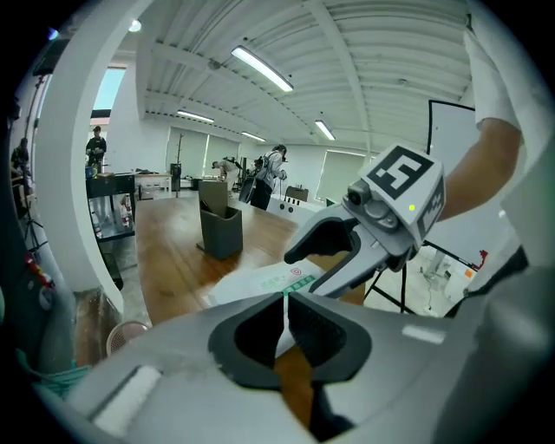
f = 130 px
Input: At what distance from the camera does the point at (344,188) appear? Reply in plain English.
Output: The range from the camera to the point at (344,188) is 4.20 m.
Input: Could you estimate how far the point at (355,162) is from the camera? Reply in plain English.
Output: Along the camera's viewing axis, the point at (355,162) is 3.82 m out.
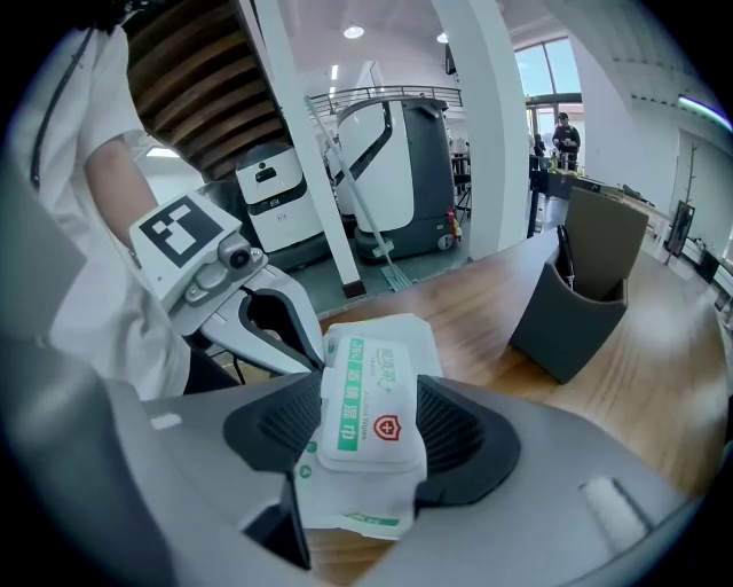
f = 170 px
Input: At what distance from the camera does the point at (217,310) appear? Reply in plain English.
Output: The range from the camera to the point at (217,310) is 0.11 m.
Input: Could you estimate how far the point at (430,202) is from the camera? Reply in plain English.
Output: Along the camera's viewing axis, the point at (430,202) is 1.02 m out.
